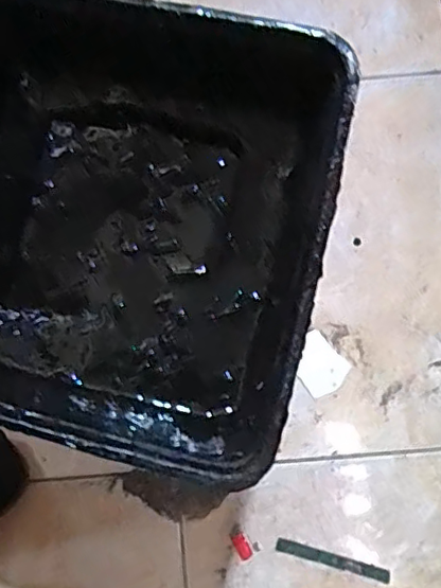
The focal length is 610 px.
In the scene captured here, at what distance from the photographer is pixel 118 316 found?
32.8 centimetres

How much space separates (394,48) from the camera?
0.727 m

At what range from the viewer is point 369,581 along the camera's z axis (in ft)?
1.986

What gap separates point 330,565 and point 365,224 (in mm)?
342

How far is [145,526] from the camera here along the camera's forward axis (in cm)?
59.5

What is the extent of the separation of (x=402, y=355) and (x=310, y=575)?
0.232 meters

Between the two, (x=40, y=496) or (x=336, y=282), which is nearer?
(x=40, y=496)

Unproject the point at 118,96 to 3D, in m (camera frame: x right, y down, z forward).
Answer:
(-0.055, -0.106, 0.320)

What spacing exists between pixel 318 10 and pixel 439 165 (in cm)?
22.7

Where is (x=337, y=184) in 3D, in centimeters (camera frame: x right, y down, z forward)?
(4.8, -4.6, 26.1)

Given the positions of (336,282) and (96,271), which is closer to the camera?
(96,271)

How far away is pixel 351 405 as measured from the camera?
0.636 metres

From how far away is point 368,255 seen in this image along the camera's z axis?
66.8 cm

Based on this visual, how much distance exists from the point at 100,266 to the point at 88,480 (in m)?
0.339

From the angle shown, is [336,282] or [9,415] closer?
[9,415]

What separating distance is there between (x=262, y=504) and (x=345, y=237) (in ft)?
0.929

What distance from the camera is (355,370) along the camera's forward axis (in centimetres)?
64.2

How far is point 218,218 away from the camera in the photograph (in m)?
0.329

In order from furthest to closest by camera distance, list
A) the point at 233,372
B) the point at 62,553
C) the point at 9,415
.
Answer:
1. the point at 62,553
2. the point at 233,372
3. the point at 9,415

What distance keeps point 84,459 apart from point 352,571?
0.275 m

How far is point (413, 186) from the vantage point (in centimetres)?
69.1

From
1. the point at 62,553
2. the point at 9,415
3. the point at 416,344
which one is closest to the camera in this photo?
the point at 9,415

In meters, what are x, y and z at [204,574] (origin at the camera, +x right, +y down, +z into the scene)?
(-0.018, 0.265, 0.590)
